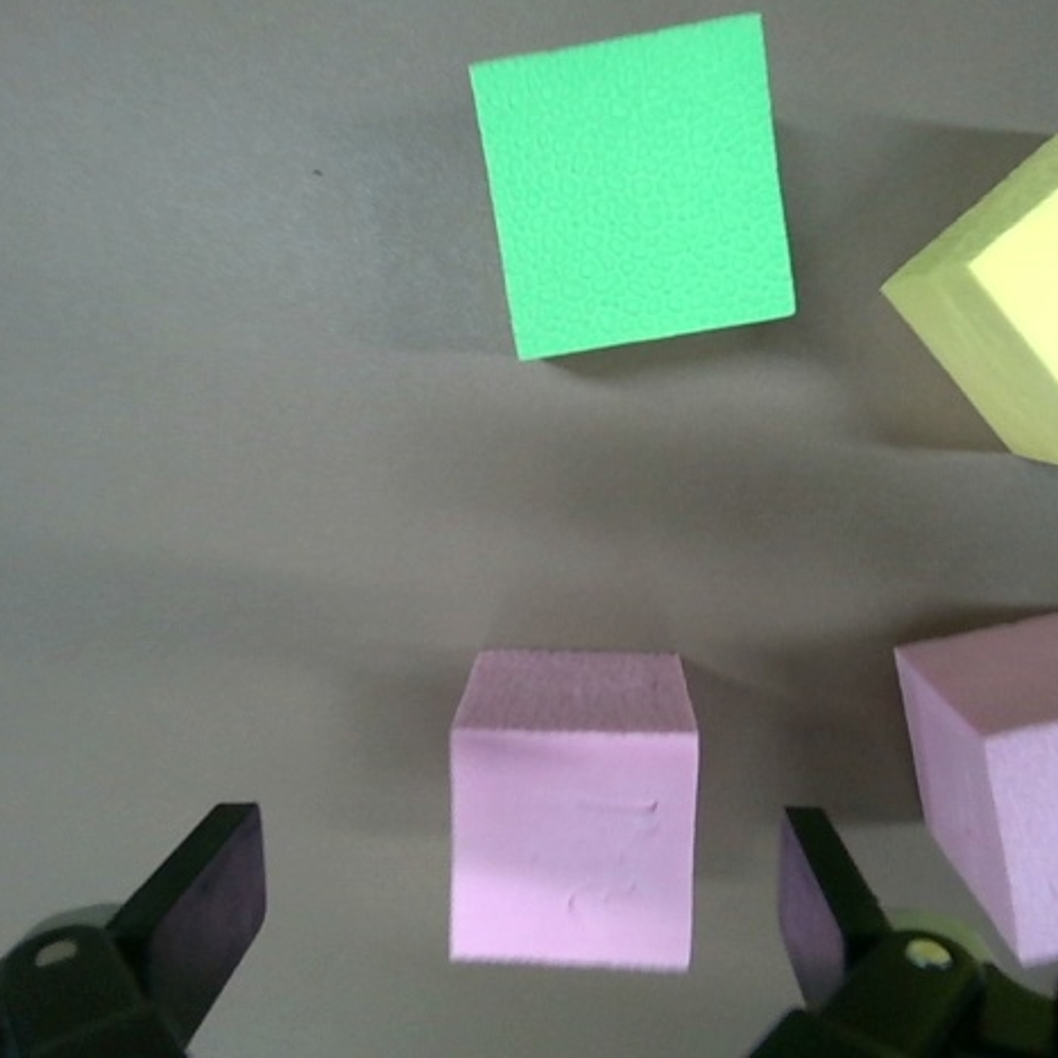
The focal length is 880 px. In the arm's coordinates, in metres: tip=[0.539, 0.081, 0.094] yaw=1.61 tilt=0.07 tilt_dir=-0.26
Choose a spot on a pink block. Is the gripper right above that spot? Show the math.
Pink block: at (574, 812)
Going straight down, the gripper lands at: (535, 758)
Gap right in the picture ≈ 0.008 m
Gap up in the picture ≈ -0.013 m
Picture right, in the arm's axes = (cos(yaw), sin(yaw)) = (cos(1.61), sin(1.61)) = (-0.039, 0.999)
Picture up, in the arm's axes = (-sin(yaw), cos(yaw)) = (-0.999, -0.039)
Move = gap right × picture right + gap up × picture up = 0.008 × (-0.039, 0.999) + (-0.013) × (-0.999, -0.039) = (0.013, 0.008) m
Target = tip + move = (0.539, 0.081) + (0.013, 0.008) = (0.552, 0.089) m
Length of the move = √(0.013² + 0.008²) = 0.015 m
Lined up (within 0.02 m)? 0.015 < 0.02, so yes
